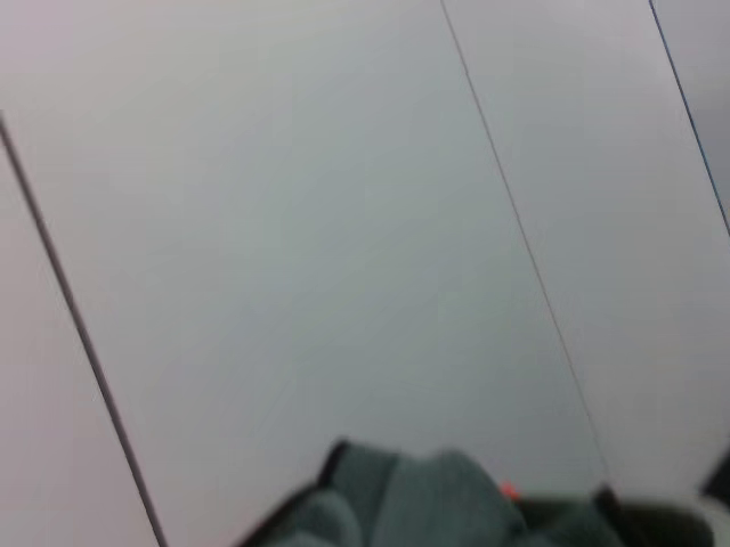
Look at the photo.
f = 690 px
The camera is separated from the point at (260, 150) by 427mm.
Seen from the camera, the point at (191, 501) lies at a depth of 356mm.
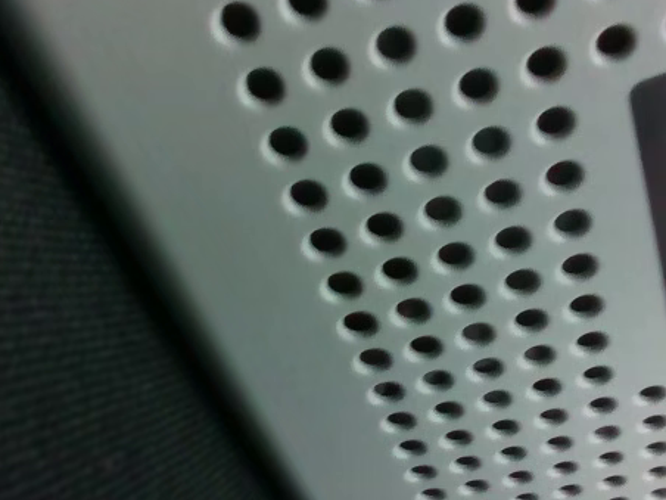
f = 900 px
The camera is separated from the box wall located at (454, 232) by 162mm.
Seen from the camera, the point at (100, 278) lies at a depth of 177mm.
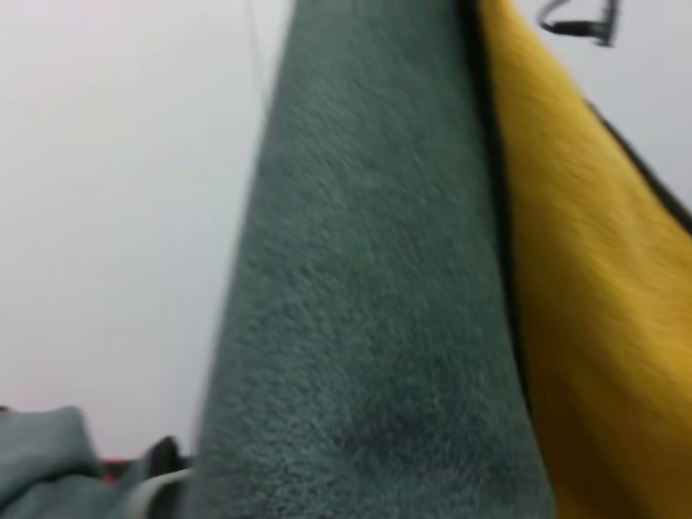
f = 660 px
The camera is separated from the point at (197, 80) by 579mm.
Seen from the camera, the point at (178, 28) lies at a depth of 579mm.
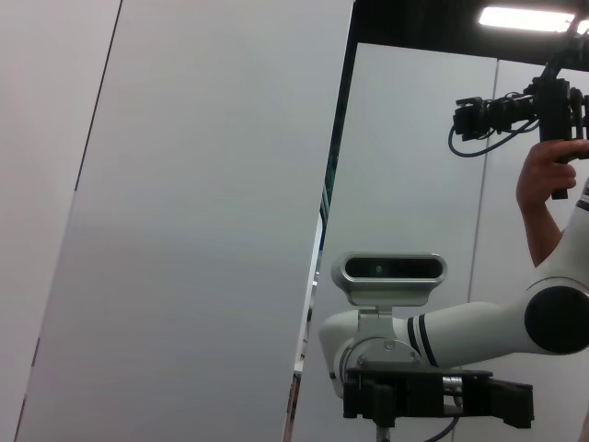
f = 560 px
The camera is separated from the point at (238, 290) by 855mm.
Seen from the camera, the point at (382, 82) lies at a depth of 1218mm.
